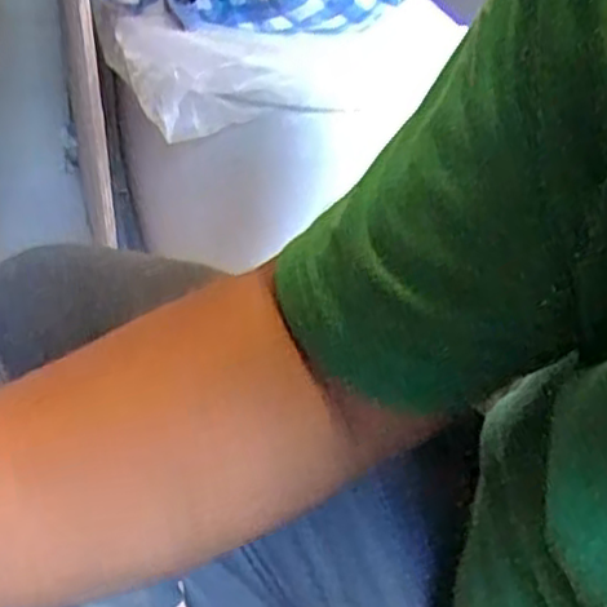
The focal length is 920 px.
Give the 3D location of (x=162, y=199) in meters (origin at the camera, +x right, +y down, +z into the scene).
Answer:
(-0.145, -0.107, 0.935)

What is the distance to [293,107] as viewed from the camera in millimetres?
869

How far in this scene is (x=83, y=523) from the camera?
0.30 m

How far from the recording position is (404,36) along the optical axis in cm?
93.9

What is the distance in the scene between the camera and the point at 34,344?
0.57m

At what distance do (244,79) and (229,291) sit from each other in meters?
0.51

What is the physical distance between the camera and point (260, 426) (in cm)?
33.5

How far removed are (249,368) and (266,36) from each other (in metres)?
0.60

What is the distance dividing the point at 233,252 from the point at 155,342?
0.70 m

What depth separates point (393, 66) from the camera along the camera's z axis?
93.7cm

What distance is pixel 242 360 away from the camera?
34.0 centimetres

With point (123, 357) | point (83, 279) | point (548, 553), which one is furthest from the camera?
point (83, 279)

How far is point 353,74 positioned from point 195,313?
60.1 cm

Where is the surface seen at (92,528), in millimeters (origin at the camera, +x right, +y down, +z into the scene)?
(-70, 75, 303)

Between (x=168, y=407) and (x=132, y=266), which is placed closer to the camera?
(x=168, y=407)

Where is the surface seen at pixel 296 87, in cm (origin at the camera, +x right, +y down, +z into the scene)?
(-0.7, -20.2, 85.7)

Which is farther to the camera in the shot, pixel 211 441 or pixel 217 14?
pixel 217 14

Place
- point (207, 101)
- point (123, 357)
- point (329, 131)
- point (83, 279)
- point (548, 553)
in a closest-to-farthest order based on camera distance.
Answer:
point (548, 553) < point (123, 357) < point (83, 279) < point (207, 101) < point (329, 131)

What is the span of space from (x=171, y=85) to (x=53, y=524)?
24.36 inches

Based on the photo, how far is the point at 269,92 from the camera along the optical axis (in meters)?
0.85

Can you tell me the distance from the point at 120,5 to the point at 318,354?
0.74m

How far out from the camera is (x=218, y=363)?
0.34m

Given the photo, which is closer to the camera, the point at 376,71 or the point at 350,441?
the point at 350,441
